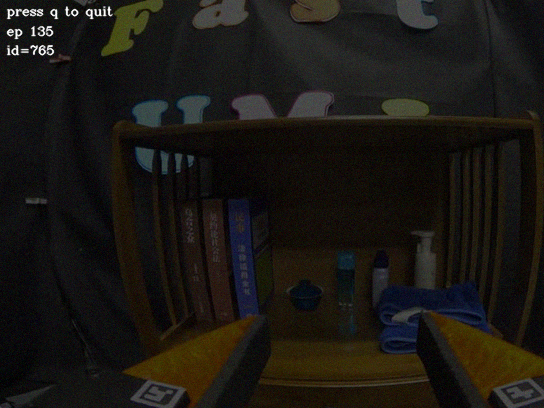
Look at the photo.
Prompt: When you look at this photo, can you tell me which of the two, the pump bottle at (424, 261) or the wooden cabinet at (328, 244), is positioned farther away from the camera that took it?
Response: the wooden cabinet

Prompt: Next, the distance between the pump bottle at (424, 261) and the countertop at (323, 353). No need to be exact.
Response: 0.32 m

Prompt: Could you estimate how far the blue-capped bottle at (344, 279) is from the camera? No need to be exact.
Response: 0.64 m

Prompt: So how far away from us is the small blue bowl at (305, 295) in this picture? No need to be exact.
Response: 0.64 m

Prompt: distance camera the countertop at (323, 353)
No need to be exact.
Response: 0.47 m

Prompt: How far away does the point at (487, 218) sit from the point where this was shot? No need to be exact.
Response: 0.45 m

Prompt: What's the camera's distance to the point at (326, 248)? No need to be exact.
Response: 0.77 m

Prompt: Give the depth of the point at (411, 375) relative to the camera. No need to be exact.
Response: 0.36 m

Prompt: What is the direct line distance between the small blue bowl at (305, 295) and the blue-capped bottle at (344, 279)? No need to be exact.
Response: 0.09 m

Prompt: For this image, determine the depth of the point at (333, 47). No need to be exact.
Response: 1.08 m

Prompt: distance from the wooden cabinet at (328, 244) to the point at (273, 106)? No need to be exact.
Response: 0.64 m

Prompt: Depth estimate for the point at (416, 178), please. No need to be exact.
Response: 0.71 m

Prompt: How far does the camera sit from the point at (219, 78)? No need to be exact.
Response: 1.15 m

